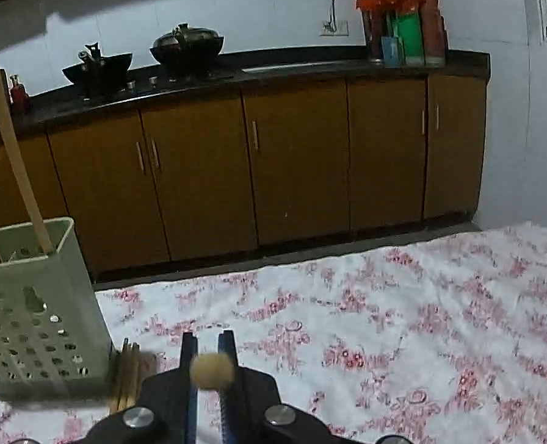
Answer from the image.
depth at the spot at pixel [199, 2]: 163.2 cm.
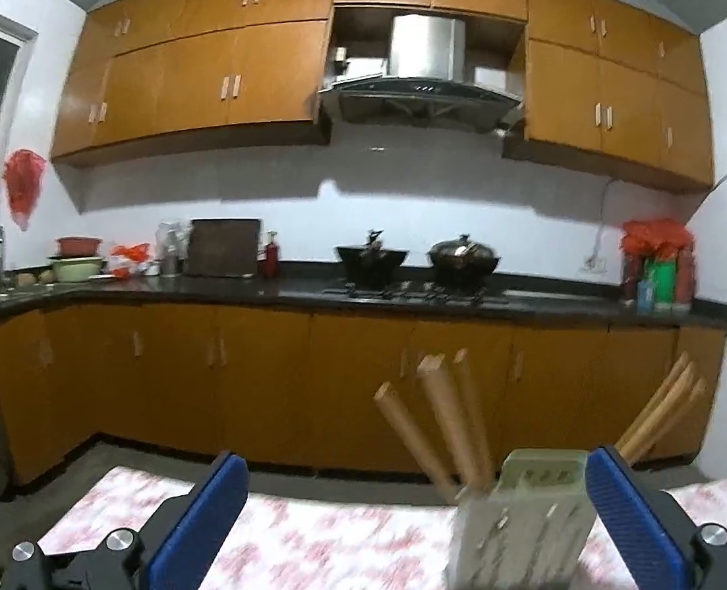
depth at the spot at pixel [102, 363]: 158.6 cm.
